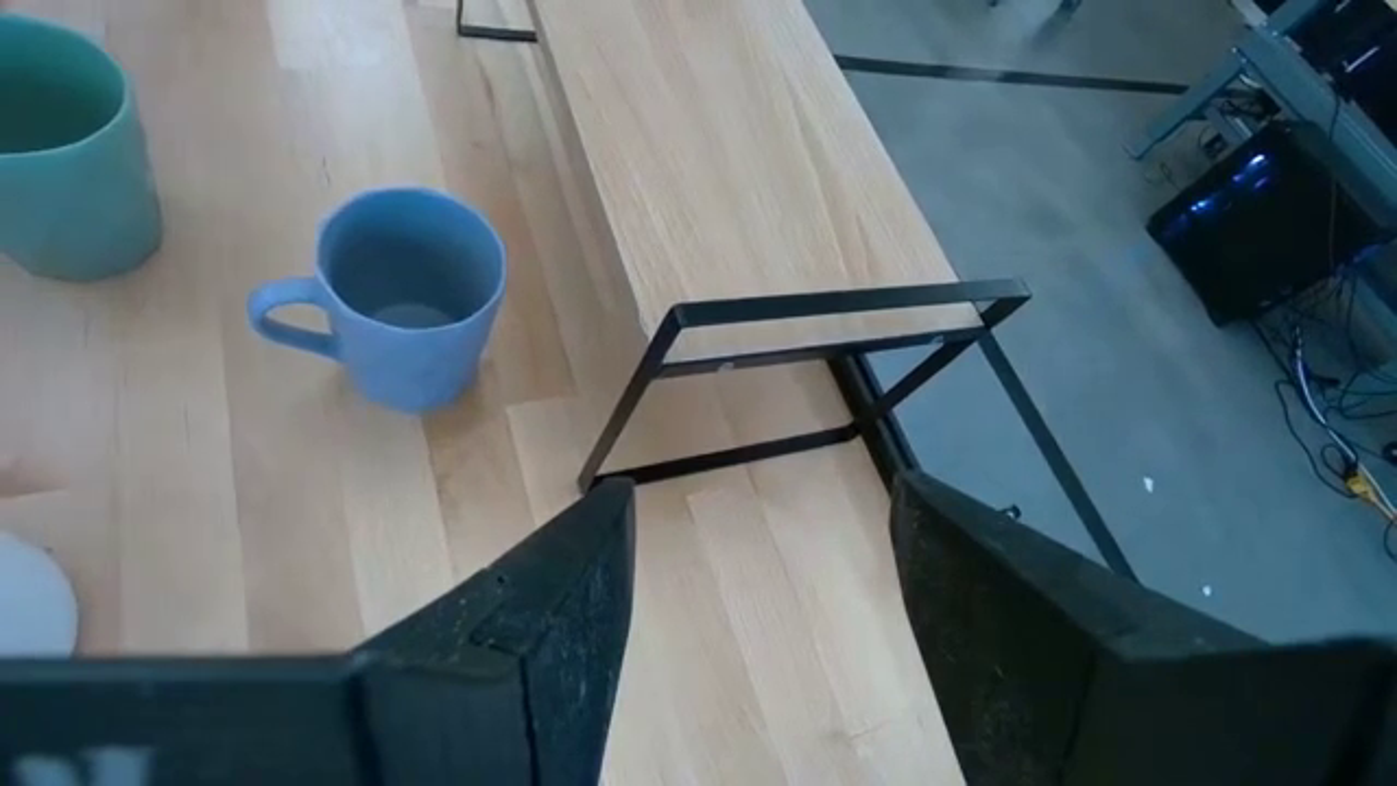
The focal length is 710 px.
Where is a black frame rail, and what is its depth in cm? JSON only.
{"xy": [1000, 293], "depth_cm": 35.9}
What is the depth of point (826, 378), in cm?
52.6
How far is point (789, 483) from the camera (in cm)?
47.1
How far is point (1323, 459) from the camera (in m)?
2.34
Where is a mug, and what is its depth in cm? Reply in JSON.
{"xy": [404, 284], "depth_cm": 40.5}
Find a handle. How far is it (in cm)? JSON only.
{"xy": [293, 291], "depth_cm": 32.3}
